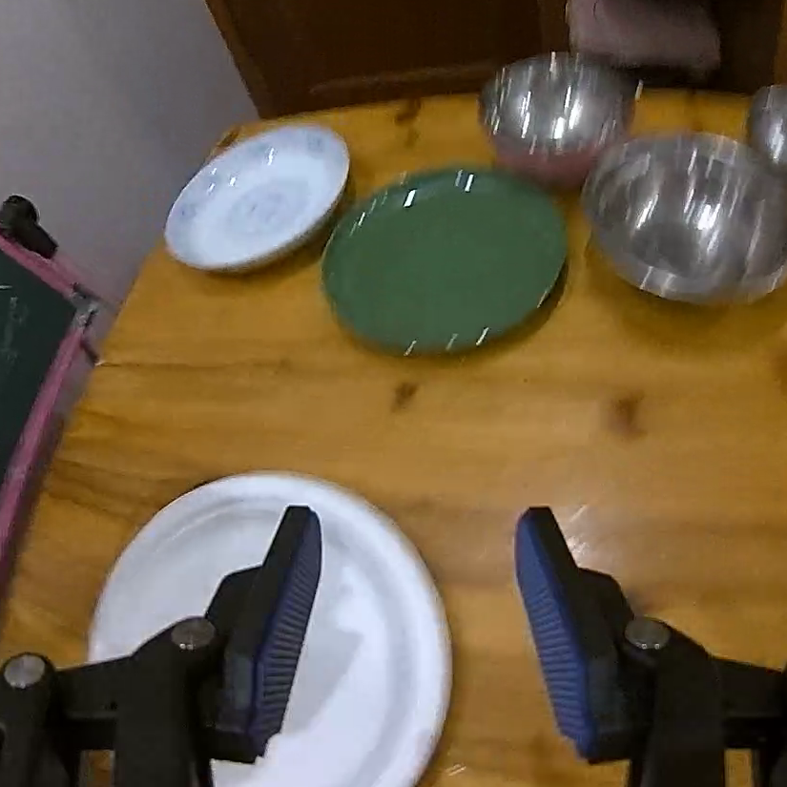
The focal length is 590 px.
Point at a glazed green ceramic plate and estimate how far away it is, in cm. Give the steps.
Position in the image: (439, 261)
Edges: (323, 260), (565, 260)
Apparent size = 565 - 323 = 242 px
Real size ~ 17.6 cm
Depth = focal length * real size / apparent size = 590 * 17.6 / 242 = 42.9 cm
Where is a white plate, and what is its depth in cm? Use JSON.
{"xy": [258, 201], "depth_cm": 50.8}
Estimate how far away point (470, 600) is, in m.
0.293
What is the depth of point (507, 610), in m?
0.286
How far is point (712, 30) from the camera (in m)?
0.843
